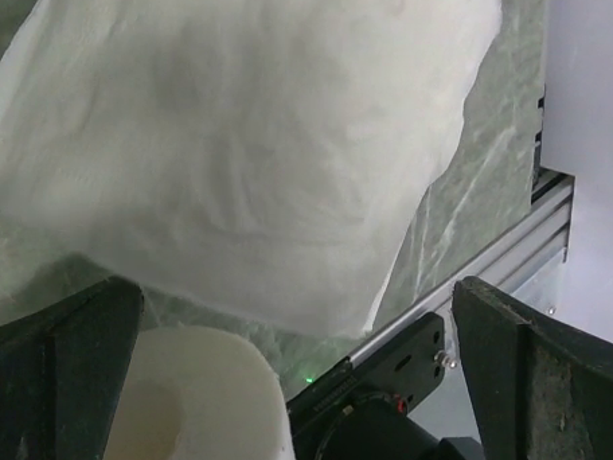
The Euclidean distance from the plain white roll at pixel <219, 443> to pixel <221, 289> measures 76 mm.
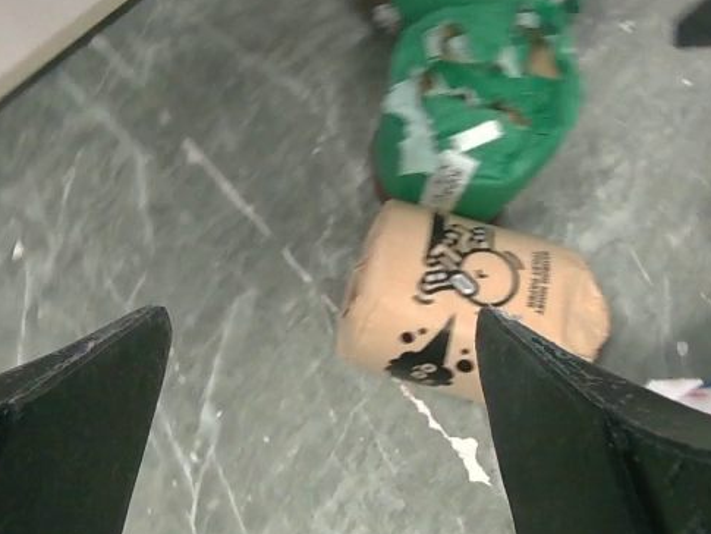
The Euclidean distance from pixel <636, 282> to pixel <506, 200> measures 159 mm.
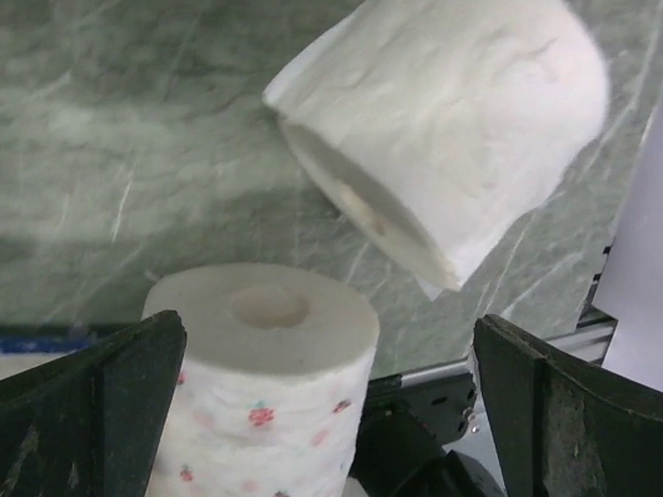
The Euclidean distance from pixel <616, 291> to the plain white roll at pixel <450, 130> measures 417 mm.
